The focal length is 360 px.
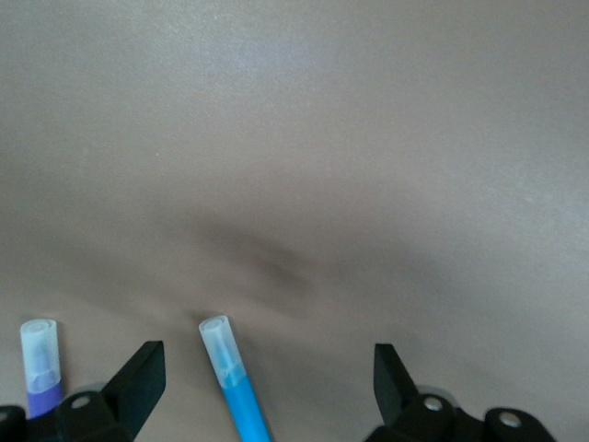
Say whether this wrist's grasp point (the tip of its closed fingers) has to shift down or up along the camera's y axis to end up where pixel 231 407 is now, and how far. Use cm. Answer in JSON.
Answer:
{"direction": "down", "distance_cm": 4.1}

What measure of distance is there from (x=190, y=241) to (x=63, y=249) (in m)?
0.065

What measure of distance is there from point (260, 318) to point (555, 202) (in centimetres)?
16.1

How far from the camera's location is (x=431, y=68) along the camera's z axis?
0.530 feet

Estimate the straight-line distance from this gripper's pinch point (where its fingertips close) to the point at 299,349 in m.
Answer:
0.035

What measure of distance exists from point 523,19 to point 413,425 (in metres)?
0.172

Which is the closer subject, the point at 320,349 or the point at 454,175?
the point at 454,175

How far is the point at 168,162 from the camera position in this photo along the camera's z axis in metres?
0.171

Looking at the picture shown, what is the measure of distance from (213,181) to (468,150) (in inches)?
4.89

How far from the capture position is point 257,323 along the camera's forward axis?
0.626ft

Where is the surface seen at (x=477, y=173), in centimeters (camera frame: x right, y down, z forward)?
(8.8, -2.4, 17.3)

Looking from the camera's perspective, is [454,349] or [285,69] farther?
[454,349]

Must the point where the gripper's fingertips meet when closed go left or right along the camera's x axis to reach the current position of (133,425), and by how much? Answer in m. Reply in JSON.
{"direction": "left", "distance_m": 0.045}

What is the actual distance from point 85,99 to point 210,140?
0.197 feet

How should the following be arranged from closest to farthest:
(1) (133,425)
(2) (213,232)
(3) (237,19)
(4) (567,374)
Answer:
(1) (133,425) → (3) (237,19) → (2) (213,232) → (4) (567,374)

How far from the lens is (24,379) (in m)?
0.197

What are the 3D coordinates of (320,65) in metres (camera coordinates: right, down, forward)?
(0.011, -0.071, 0.161)

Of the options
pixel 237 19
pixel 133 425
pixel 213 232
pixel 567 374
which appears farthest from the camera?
pixel 567 374

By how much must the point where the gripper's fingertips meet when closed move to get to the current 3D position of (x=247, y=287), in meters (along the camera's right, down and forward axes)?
(-0.015, -0.026, 0.022)

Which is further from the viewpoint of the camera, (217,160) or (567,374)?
(567,374)

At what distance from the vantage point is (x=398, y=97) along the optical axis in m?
0.164

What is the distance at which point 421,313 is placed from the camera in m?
0.190

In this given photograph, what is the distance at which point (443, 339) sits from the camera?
19.4 cm

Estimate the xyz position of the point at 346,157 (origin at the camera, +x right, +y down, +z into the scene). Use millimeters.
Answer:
(24, -31, 171)

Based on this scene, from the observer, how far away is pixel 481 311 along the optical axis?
190 millimetres

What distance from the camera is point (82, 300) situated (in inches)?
7.36

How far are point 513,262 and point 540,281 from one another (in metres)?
0.019
